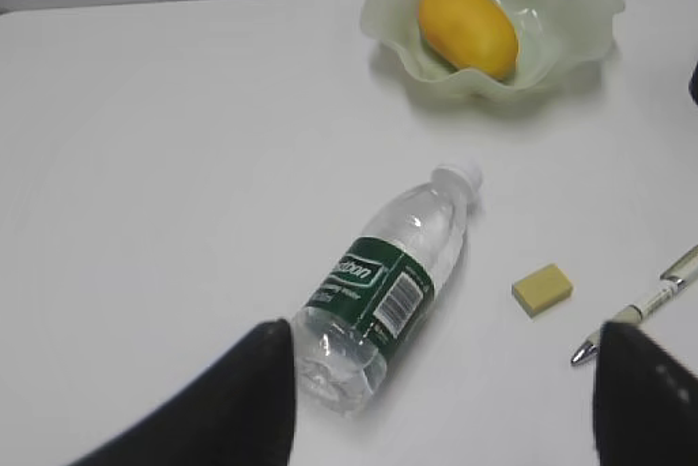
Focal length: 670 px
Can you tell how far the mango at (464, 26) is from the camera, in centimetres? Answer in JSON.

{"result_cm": 53.4}

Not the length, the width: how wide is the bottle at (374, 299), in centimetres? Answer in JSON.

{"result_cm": 5.6}

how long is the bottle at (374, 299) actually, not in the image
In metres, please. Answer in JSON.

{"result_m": 0.171}

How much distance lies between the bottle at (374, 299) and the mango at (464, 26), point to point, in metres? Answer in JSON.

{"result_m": 0.264}

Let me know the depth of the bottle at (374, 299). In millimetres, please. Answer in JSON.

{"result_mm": 358}

